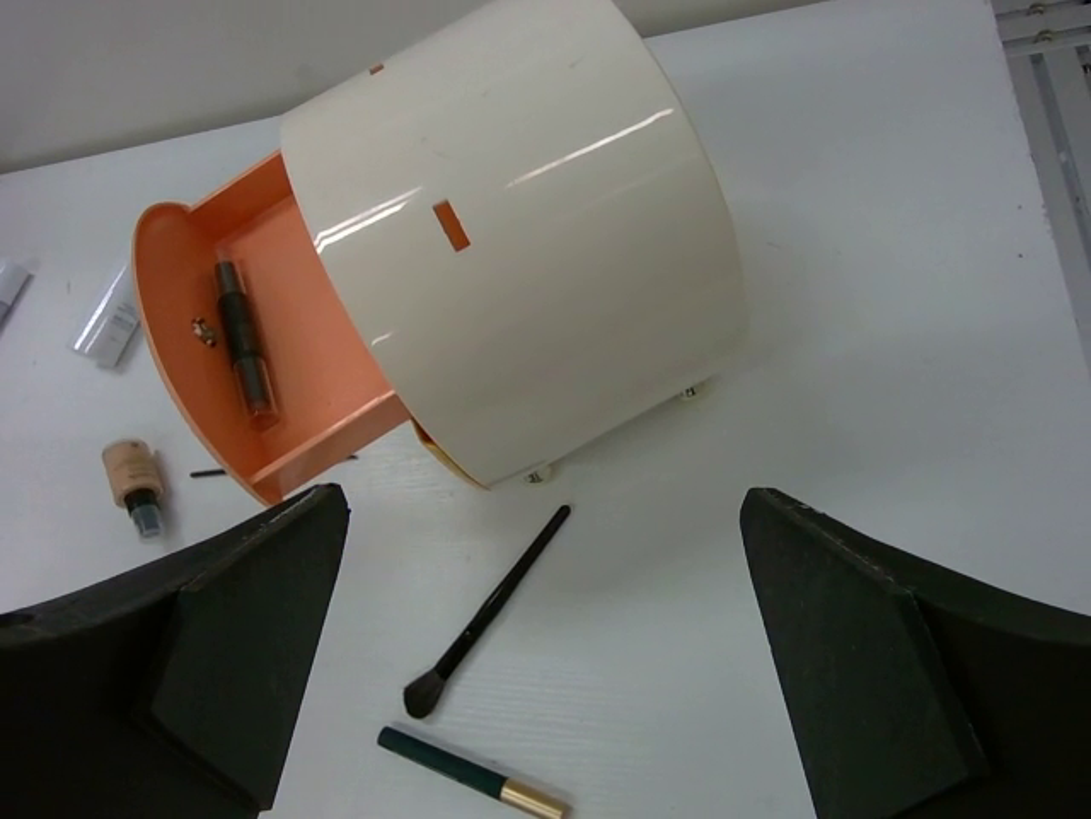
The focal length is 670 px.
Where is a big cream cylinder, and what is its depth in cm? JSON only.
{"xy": [505, 188], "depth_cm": 28.0}
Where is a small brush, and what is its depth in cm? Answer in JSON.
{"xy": [421, 695], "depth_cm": 44.3}
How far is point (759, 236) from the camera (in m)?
0.505
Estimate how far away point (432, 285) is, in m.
0.282
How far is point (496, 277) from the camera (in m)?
0.284
